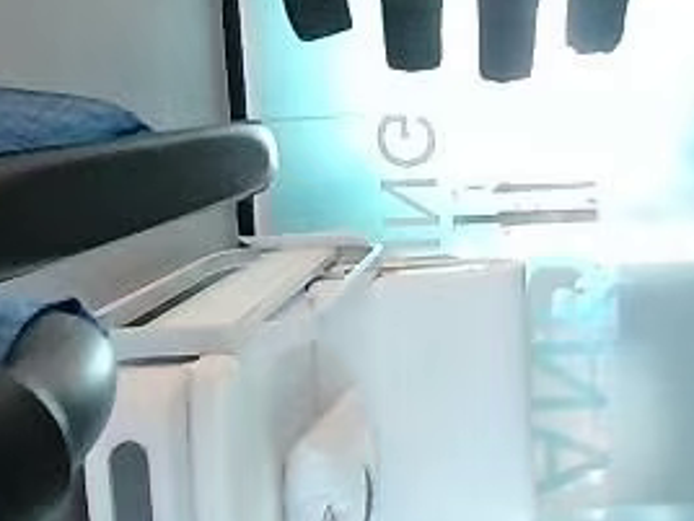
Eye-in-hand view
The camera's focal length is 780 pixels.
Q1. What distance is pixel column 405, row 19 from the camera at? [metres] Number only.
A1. 0.145

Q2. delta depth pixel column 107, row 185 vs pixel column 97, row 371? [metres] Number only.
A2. 0.179

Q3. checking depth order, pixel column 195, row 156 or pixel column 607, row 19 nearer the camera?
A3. pixel column 607, row 19

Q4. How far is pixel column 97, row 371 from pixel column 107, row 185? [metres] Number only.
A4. 0.193

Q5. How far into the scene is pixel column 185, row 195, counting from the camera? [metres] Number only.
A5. 0.392

